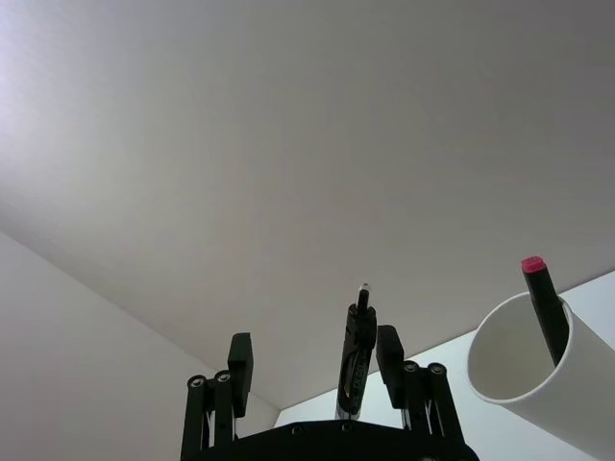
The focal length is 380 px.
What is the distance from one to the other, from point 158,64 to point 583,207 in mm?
433

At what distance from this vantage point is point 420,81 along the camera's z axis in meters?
0.31

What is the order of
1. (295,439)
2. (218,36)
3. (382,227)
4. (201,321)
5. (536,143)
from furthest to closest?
(201,321)
(382,227)
(218,36)
(536,143)
(295,439)

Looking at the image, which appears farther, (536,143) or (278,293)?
(278,293)

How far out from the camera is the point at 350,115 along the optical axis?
0.35 meters

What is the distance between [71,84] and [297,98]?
0.29m

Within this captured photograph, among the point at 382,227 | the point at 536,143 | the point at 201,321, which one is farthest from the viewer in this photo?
the point at 201,321

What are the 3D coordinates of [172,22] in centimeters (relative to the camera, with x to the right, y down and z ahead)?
(-12.4, -19.6, 35.2)

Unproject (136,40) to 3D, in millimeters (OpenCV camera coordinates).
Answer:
(-169, -193, 379)

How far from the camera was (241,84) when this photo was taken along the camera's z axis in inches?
14.57

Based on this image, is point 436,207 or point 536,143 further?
point 436,207

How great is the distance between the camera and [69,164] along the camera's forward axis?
1.864ft

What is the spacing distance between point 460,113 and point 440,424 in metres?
0.26

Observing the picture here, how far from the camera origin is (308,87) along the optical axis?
0.35 metres

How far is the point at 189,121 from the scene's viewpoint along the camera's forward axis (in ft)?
1.40

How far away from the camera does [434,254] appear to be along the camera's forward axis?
432 millimetres

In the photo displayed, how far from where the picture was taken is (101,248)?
71.1 centimetres

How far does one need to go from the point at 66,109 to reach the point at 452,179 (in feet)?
1.58

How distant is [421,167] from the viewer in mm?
365

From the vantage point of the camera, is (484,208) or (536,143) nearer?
(536,143)

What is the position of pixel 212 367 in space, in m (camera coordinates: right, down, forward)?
(-0.225, 0.336, 0.928)

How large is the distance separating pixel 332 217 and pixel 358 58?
0.616 feet

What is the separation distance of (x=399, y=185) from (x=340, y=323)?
28.3cm
